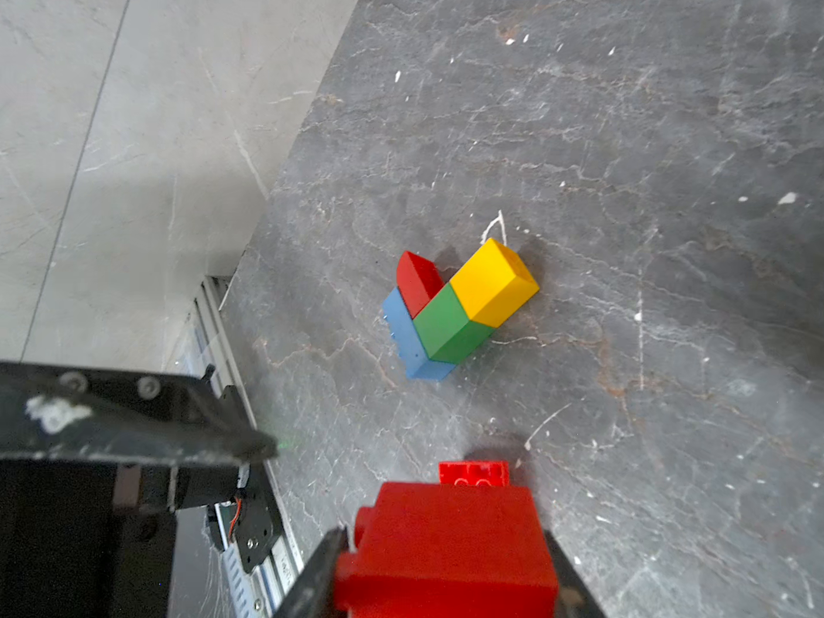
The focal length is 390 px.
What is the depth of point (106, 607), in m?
0.134
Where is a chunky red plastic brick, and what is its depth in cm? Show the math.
Position in the image: (446, 538)
Edge pixels: (336, 568), (555, 568)
Size in the image = 555 − 336 = 219 px
Actual size ≈ 4.5 cm
Depth = focal length × actual size / size in the image = 390 × 4.5 / 219 = 8.0 cm
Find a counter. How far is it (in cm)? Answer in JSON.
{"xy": [697, 336], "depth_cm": 19.1}
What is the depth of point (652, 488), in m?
0.193
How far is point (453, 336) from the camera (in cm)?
24.8
